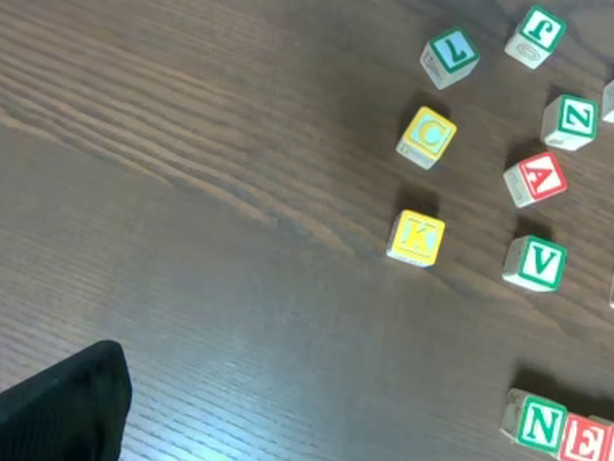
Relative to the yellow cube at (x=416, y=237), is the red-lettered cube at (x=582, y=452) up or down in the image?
Down.

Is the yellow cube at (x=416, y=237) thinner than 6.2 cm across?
Yes.

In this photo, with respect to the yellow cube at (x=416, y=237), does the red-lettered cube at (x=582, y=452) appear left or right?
Right.

